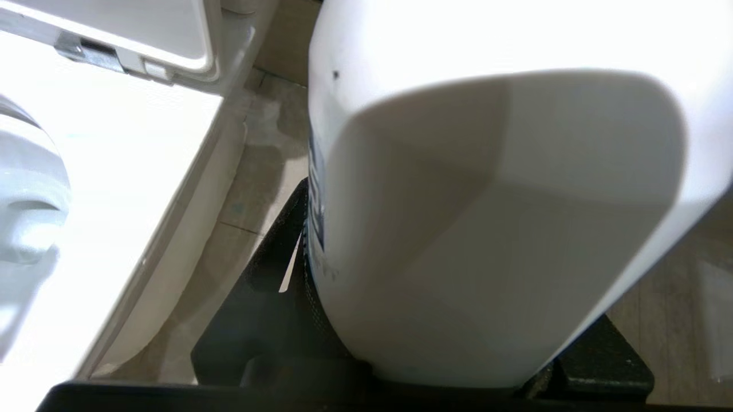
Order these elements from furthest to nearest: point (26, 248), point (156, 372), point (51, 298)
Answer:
point (156, 372) → point (26, 248) → point (51, 298)

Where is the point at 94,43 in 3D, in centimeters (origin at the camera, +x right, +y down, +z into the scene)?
(-22.8, -13.4, 30.3)

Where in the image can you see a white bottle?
(492, 189)

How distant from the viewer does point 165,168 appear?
1.067 ft

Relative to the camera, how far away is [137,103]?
1.080ft

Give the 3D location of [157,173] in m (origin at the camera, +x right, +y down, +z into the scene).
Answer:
(-0.186, -0.027, 0.322)

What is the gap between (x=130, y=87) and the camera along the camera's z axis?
330mm

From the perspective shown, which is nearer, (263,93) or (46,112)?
(46,112)

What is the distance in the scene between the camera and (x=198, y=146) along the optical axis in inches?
13.30

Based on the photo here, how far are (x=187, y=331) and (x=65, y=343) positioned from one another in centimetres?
42.7

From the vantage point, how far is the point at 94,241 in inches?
11.66

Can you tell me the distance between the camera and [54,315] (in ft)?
0.908

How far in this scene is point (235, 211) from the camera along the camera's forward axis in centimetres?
76.8

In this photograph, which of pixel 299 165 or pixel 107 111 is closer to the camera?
pixel 107 111

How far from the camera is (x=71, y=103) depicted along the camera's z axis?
31.5 centimetres

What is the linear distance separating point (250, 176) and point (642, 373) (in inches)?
31.59

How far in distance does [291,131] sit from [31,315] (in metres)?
0.655

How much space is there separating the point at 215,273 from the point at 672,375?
1.021 meters
